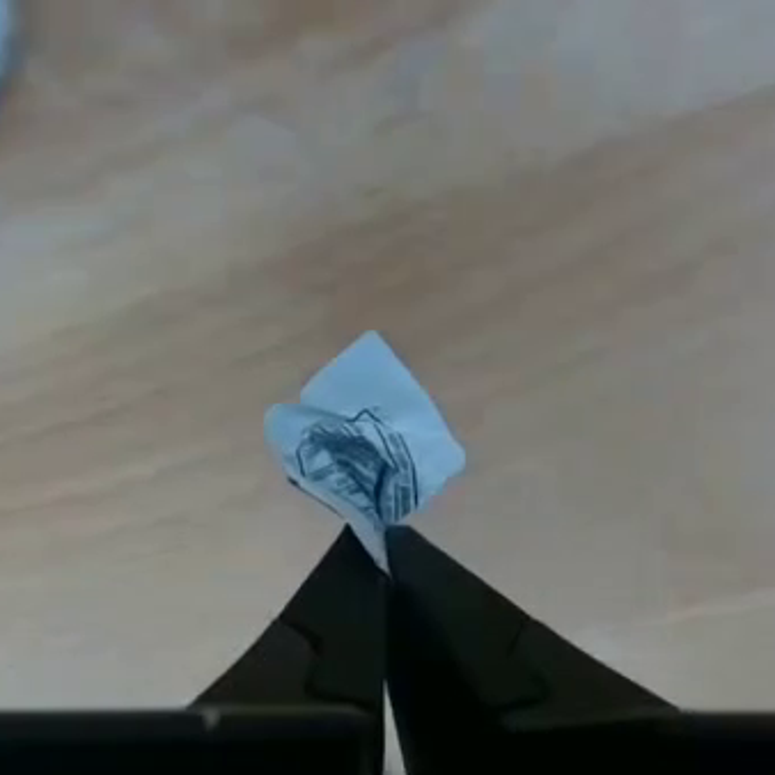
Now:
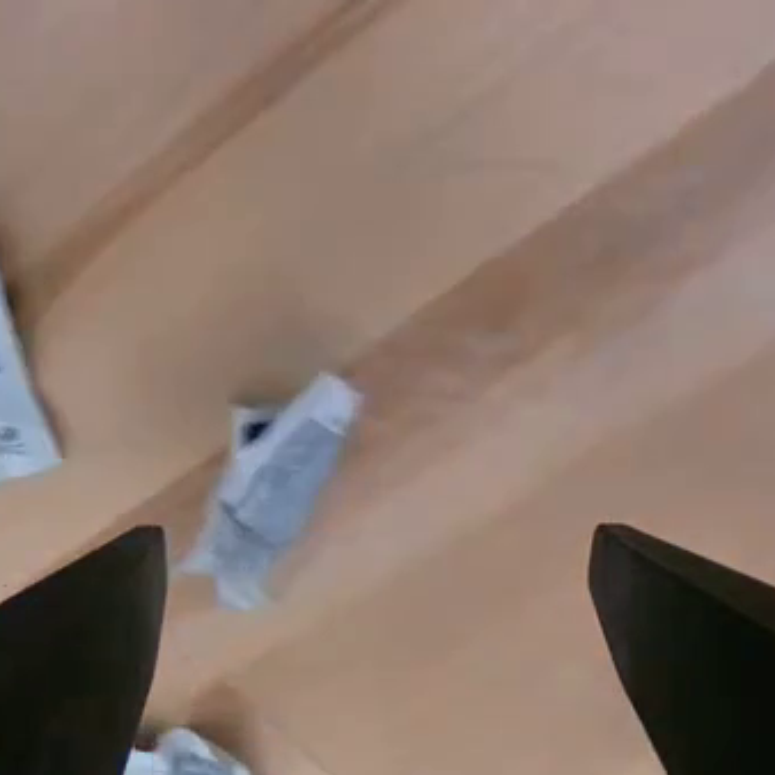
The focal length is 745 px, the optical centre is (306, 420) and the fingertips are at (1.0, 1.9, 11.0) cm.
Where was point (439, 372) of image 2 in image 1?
[143, 34]
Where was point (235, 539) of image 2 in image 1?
out of view
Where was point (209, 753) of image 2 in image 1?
out of view
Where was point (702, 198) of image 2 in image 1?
out of view
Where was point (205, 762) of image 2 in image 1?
out of view
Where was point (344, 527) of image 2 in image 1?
out of view
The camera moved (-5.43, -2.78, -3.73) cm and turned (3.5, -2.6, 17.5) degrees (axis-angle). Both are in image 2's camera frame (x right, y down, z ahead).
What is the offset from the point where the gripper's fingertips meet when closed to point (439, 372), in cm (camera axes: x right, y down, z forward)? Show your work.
Same point in image 1: (143, 34)
Lens distortion: small
Without the rotation = (143, 34) rotated by (-3.5, 2.6, -17.5) degrees = (84, 152)
Disparity in x = 84 - 439 = -355 px
Pixels from centre = 84 - 306 = -222 px
Depth = (focal length * move right - pixels from centre * move ahead) / disparity = (745 * (-5.43) - (-222) * (-3.73)) / (-355) = (-4045.35 - 828.06) / (-355) = -4873.41 / (-355) = 13.7 cm
Right of the camera = (x - centre x) * depth / focal length = (439 - 306) * 13.7 / 745 = 2.4 cm
Down from the camera = (y - centre y) * depth / focal length = (372 - 420) * 13.7 / 745 = -0.9 cm
From the fingertips = (right, down, depth) - fingertips = (2.4, -0.9, 13.7) - (1.0, 1.9, 11.0) = (1.4, -2.8, 2.7) cm
Between the fingers? no
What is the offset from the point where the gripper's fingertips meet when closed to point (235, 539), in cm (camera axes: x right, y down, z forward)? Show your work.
Same point in image 1: out of view, so can't triangulate
Depth ~ 14.0 cm
Right of the camera = (x - centre x) * depth / focal length = (235 - 306) * 14.0 / 745 = -1.3 cm
Down from the camera = (y - centre y) * depth / focal length = (539 - 420) * 14.0 / 745 = 2.2 cm
From the fingertips = (right, down, depth) - fingertips = (-1.3, 2.2, 14.0) - (1.0, 1.9, 11.0) = (-2.3, 0.3, 3.0) cm
Between the fingers? no
